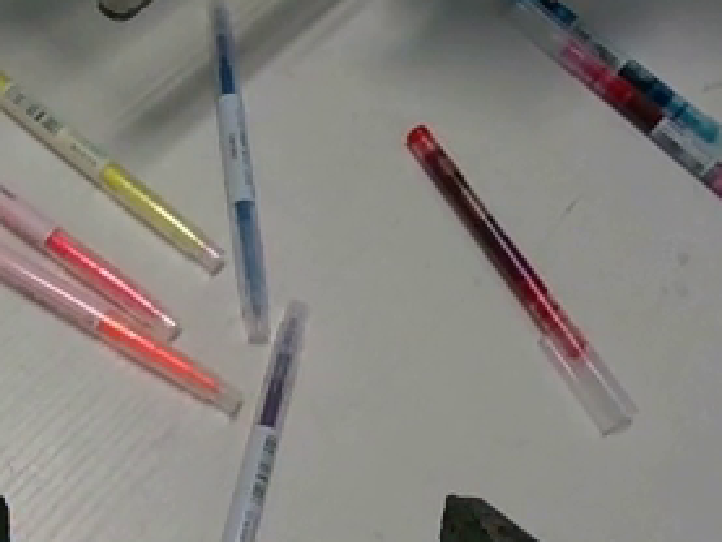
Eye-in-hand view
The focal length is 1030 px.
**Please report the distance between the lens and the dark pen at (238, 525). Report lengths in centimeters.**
32.3 cm

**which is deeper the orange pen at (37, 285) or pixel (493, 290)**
pixel (493, 290)

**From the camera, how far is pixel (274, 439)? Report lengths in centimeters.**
34.4 cm

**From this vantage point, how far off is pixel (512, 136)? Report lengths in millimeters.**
451 mm

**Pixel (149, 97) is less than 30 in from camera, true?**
yes

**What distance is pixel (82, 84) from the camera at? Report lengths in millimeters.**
393 mm

